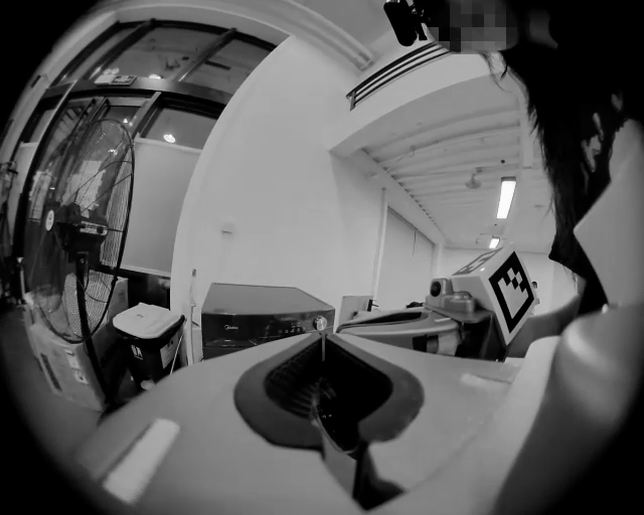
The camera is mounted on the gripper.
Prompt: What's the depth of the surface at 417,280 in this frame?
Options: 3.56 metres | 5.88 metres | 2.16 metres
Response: 3.56 metres

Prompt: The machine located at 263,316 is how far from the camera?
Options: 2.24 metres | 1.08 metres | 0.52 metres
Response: 0.52 metres

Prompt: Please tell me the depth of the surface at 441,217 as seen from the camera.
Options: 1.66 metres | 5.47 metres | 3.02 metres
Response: 3.02 metres

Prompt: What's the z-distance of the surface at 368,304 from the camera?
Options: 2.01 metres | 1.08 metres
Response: 2.01 metres

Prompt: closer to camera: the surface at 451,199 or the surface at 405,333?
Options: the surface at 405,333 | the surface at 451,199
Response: the surface at 405,333

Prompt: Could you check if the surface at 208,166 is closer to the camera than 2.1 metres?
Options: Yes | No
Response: Yes

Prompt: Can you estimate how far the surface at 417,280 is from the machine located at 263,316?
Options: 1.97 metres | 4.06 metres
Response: 4.06 metres

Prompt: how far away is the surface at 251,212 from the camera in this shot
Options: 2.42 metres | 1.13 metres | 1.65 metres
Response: 1.13 metres

